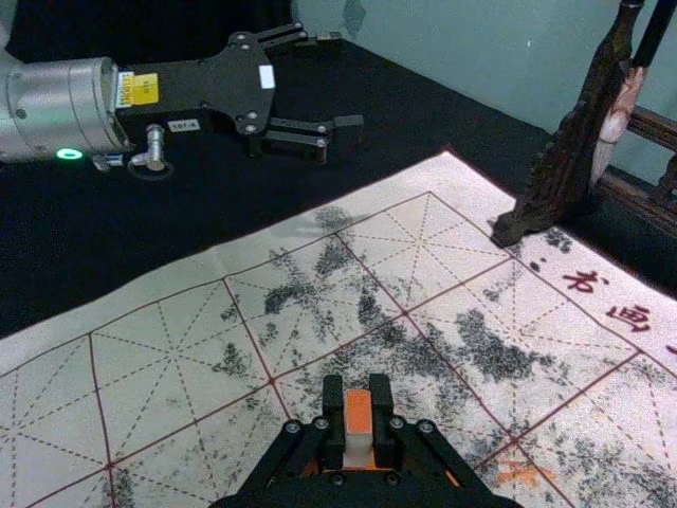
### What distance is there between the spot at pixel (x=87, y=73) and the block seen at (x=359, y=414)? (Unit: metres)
0.239 metres

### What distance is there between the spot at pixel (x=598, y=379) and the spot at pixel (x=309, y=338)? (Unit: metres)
0.173 metres

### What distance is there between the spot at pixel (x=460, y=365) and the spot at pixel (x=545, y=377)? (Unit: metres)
0.048 metres

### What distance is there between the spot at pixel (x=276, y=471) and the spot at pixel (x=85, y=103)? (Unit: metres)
0.226 metres

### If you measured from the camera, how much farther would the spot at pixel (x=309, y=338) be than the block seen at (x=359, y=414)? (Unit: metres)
0.127 metres

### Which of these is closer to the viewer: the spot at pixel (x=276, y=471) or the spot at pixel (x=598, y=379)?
The spot at pixel (x=276, y=471)

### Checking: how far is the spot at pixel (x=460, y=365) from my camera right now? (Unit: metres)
0.251 metres

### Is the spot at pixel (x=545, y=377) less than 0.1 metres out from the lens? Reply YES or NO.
NO

